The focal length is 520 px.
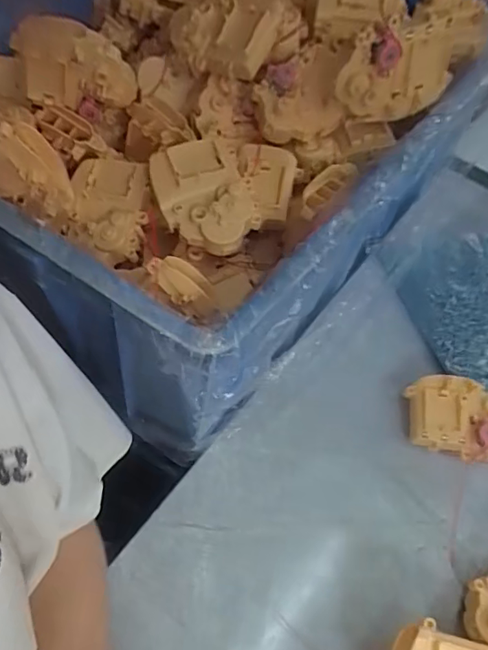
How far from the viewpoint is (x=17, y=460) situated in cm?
23.2

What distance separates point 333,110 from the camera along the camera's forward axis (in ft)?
1.614

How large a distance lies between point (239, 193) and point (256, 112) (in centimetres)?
13.3

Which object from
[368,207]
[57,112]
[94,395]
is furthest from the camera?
[57,112]

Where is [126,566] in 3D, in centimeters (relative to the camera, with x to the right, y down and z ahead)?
(-9.5, 19.6, 38.3)

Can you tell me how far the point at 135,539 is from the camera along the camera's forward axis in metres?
0.396

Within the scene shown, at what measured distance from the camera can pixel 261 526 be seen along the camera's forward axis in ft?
1.385

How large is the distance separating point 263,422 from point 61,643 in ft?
0.825

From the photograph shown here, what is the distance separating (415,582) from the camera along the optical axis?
41.1 cm

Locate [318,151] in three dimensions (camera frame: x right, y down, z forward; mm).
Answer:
(62, -147, 497)

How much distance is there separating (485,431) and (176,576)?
29.8 cm

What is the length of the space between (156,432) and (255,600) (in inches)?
6.81

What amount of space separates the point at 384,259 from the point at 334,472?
0.224 m

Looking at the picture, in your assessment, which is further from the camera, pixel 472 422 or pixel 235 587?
pixel 472 422

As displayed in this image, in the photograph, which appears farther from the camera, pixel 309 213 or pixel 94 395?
pixel 309 213

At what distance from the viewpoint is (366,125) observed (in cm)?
51.8

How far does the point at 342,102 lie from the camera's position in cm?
48.3

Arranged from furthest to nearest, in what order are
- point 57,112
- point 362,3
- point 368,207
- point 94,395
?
point 362,3, point 57,112, point 368,207, point 94,395

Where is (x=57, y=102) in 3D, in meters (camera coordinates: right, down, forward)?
(-0.167, -0.190, 0.477)

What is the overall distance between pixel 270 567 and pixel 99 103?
1.393 ft

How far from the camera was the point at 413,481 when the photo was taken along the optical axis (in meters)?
0.468

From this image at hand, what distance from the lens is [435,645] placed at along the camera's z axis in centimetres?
32.4

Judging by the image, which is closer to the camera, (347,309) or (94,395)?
(94,395)
